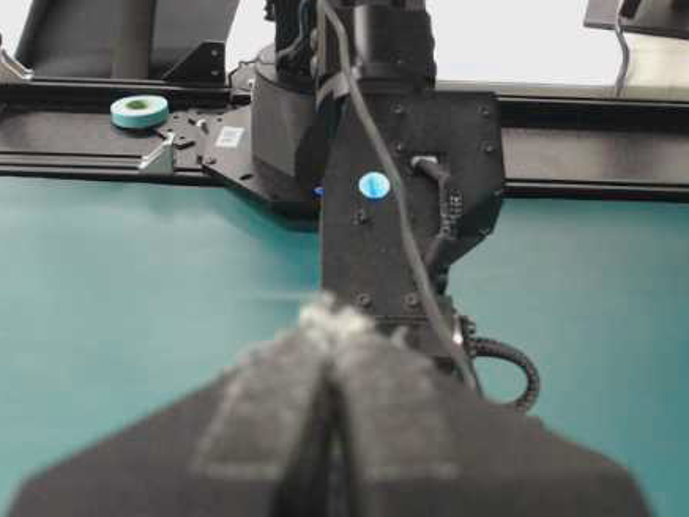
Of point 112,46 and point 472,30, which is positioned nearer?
point 472,30

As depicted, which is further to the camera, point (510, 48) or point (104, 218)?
point (510, 48)

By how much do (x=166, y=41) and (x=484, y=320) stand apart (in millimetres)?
930

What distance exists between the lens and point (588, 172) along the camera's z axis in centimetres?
81.5

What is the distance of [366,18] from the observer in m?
0.41

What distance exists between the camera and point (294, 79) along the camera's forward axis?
70.7cm

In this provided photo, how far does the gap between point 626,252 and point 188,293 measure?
0.31 metres

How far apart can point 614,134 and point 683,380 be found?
0.33 metres

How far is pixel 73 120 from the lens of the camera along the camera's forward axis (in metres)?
0.87

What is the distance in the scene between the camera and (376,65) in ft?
1.31

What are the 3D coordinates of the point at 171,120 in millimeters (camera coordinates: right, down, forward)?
(-144, -114, 855)

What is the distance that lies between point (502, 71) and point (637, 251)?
1.072 ft

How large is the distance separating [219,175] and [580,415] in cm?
33.5

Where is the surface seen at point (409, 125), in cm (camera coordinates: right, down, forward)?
(2.4, -5.0, 39.0)

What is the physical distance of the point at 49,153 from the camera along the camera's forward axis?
2.659 ft

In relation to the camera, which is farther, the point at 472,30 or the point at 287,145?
the point at 472,30

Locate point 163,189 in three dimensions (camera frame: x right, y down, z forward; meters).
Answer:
(-0.138, -0.052, 0.786)

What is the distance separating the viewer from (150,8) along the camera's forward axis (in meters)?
1.33

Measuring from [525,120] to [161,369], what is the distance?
44.0 centimetres

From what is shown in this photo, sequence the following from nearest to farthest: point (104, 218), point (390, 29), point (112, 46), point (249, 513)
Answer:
1. point (249, 513)
2. point (390, 29)
3. point (104, 218)
4. point (112, 46)

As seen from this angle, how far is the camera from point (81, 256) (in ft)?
2.27

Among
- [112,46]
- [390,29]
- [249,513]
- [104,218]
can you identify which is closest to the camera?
[249,513]

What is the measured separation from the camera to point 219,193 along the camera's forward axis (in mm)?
785
